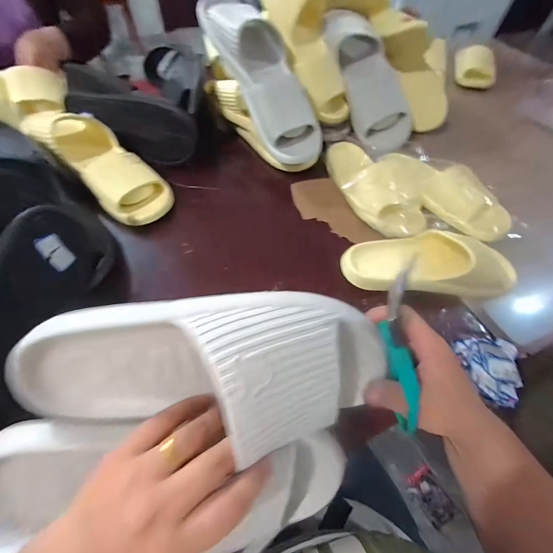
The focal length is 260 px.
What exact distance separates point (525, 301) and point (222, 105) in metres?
1.463

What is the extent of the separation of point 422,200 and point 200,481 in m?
0.493

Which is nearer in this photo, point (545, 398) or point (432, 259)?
point (432, 259)

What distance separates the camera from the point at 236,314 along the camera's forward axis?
176 millimetres

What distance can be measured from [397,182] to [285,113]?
0.752ft

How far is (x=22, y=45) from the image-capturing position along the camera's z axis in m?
0.565

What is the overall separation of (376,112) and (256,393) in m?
0.651

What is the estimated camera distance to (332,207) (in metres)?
0.460

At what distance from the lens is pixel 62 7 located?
2.287 ft

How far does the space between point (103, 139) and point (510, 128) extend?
117.6 cm

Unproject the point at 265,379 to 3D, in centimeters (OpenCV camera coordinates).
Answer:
(-0.7, 6.2, 16.0)

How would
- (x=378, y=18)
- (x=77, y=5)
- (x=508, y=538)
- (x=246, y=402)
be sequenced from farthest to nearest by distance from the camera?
1. (x=77, y=5)
2. (x=378, y=18)
3. (x=508, y=538)
4. (x=246, y=402)

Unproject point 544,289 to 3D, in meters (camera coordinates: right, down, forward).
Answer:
(1.134, 0.054, 1.121)

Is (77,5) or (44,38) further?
(77,5)

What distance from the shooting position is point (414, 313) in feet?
0.689

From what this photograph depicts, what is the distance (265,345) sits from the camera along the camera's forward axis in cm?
16.4

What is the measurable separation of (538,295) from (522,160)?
59.2cm

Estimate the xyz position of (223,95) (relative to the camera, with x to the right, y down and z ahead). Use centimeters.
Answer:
(-10.7, -36.2, 53.1)

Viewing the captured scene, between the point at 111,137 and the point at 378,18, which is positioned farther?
the point at 378,18

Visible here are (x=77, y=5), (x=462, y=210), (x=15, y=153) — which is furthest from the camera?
(x=77, y=5)

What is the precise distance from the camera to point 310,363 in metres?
0.174

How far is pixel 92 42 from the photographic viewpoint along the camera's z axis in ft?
2.506

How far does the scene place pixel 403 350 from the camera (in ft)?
0.617
